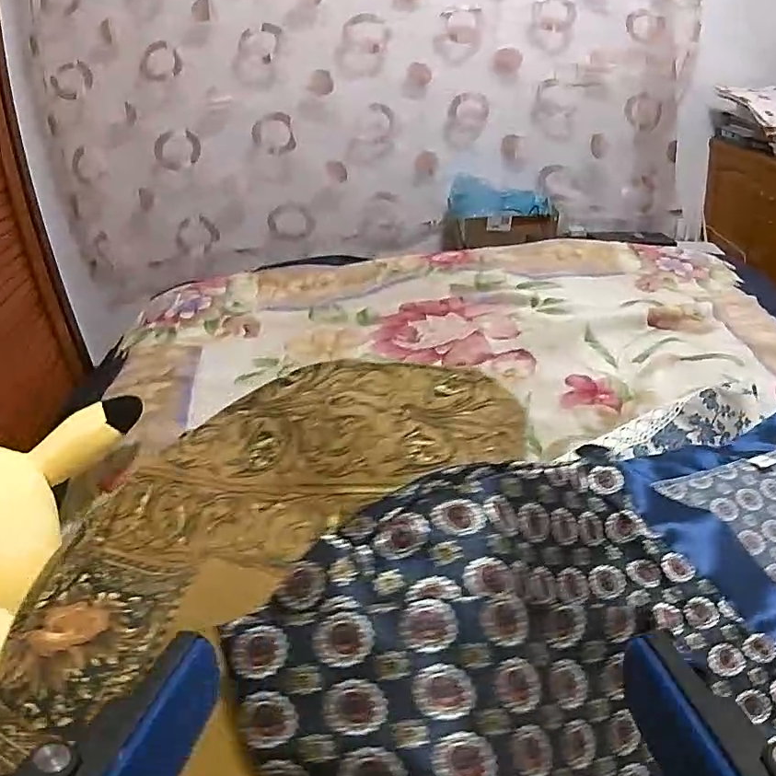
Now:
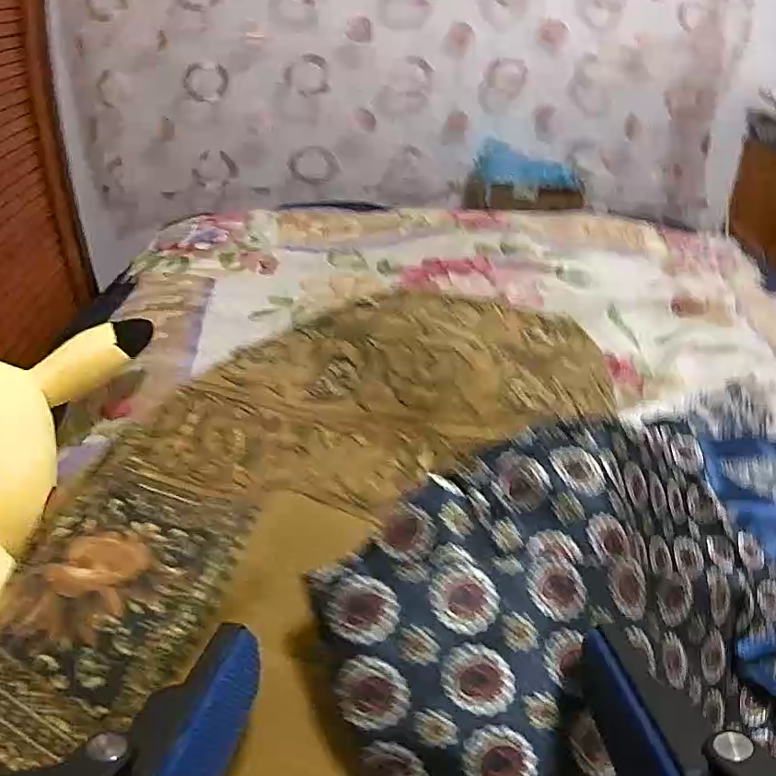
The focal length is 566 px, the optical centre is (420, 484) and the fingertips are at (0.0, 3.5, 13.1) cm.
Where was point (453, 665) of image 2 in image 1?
[335, 696]
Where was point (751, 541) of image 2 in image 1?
[679, 557]
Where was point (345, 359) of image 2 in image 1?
[269, 435]
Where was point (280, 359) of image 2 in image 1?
[215, 440]
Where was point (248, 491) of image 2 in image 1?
[188, 559]
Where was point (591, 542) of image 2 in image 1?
[467, 582]
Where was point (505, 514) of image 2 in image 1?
[387, 562]
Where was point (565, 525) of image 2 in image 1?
[442, 568]
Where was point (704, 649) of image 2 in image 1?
[608, 669]
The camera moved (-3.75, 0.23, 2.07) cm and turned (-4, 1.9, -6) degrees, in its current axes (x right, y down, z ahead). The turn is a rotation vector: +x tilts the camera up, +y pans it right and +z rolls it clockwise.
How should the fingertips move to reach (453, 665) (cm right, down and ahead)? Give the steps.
In image 1: (335, 696)
Lens distortion: small
Without the rotation = (335, 696) rotated by (4, -1.9, 6) degrees = (299, 642)
Shift in x = 299 − 453 = -154 px
Pixels from centre = 299 − 420 = -121 px
Depth = (focal length × move right − pixels from centre × move ahead) / shift = (566 × (-3.75) − (-121) × 2.07) / (-154) = (-2122.5 − (-250.47)) / (-154) = -1872.03 / (-154) = 12.2 cm
Right of the camera = (x − centre x) × depth / focal length = (453 − 420) × 12.2 / 566 = 0.7 cm
Down from the camera = (y − centre y) × depth / focal length = (665 − 484) × 12.2 / 566 = 3.9 cm
From the fingertips = (right, down, depth) − fingertips = (0.7, 3.9, 12.2) − (0.0, 3.5, 13.1) = (0.7, 0.4, -0.9) cm
Is that point where the fingertips would close? yes
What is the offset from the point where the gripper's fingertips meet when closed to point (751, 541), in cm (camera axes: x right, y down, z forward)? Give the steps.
In image 1: (679, 557)
Lens distortion: too large to triangulate
Depth ≈ 19.3 cm
Right of the camera ≈ 13.0 cm
Down from the camera ≈ 2.2 cm
From the fingertips = (right, down, depth) − fingertips = (13.0, 2.2, 19.3) − (0.0, 3.5, 13.1) = (13.0, -1.3, 6.2) cm
Is that point where the fingertips would close? no
